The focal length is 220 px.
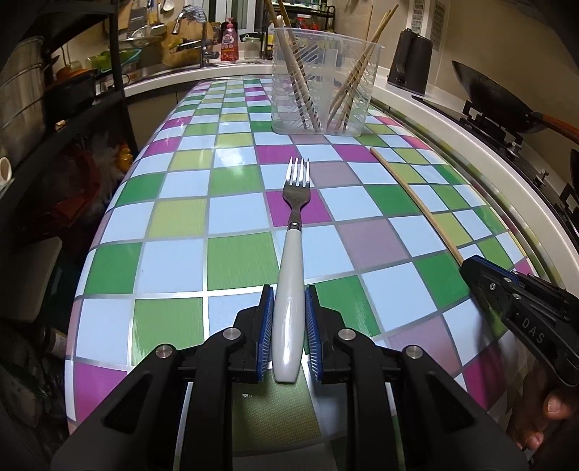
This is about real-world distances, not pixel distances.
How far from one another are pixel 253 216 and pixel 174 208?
71 mm

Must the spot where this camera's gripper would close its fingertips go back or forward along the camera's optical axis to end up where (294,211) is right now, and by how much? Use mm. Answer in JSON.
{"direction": "forward", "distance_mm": 46}

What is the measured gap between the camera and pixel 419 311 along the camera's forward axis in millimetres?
127

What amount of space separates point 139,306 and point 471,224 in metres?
0.321

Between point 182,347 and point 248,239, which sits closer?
point 182,347

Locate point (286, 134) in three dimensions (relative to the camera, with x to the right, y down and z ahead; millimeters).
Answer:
(-5, -143, 292)

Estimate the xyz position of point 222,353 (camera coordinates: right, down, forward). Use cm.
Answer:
(-2.4, 4.1, 6.7)

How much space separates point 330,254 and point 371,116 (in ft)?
1.243

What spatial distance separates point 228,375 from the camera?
0.061m

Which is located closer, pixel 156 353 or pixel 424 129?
pixel 156 353

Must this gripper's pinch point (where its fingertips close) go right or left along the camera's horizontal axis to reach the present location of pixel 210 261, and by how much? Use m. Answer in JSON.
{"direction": "left", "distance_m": 0.054}

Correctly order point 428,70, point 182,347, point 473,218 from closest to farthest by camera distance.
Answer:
point 182,347, point 473,218, point 428,70

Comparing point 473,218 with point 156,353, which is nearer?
point 156,353

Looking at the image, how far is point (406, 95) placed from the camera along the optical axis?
0.494 metres

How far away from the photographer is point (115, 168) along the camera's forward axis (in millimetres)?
678

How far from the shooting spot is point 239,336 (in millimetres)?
76

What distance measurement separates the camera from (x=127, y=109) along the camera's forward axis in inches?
23.01

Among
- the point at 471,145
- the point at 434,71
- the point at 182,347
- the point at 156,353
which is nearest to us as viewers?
the point at 156,353

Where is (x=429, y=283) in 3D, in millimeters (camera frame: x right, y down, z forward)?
(106, 37, 143)

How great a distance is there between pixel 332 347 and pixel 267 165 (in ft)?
0.654

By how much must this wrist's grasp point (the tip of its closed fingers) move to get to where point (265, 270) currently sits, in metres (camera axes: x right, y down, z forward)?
(-0.016, -0.012, 0.012)

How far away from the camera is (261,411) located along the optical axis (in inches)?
3.32

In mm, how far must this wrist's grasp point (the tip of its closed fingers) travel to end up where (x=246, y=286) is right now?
27

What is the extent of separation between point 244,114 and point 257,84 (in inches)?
11.28

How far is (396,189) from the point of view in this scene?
8.67 inches

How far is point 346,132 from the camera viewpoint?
1.015 ft

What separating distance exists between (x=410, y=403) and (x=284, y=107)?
0.318 meters
